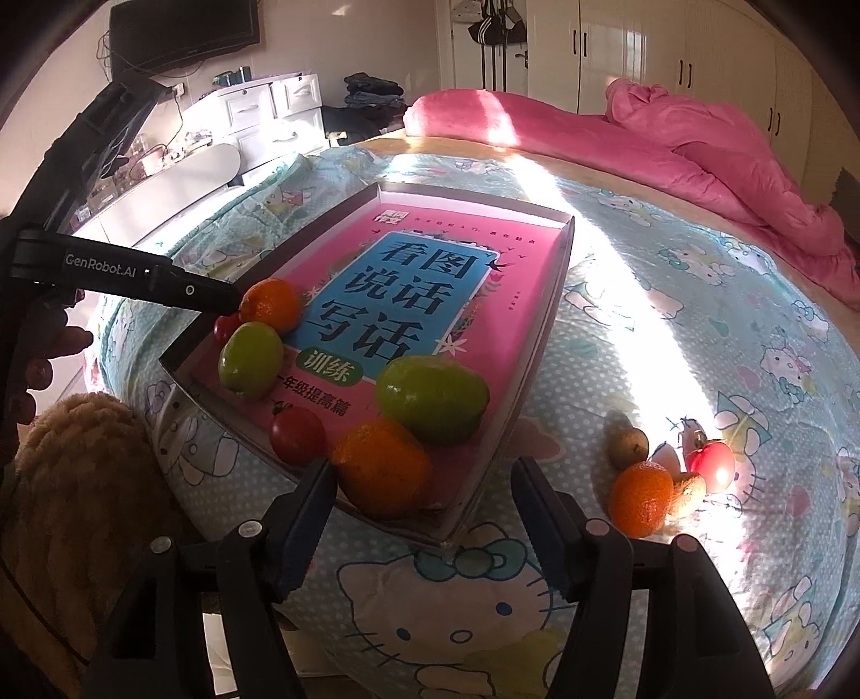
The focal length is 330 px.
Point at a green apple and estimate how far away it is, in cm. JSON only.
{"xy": [431, 394], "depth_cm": 14.0}
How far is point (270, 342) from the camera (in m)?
0.178
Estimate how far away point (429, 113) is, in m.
0.667
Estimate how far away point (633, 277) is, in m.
0.266
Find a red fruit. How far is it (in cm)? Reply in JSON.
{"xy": [296, 433], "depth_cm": 14.7}
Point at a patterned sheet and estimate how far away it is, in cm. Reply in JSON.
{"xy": [676, 321], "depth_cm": 22.6}
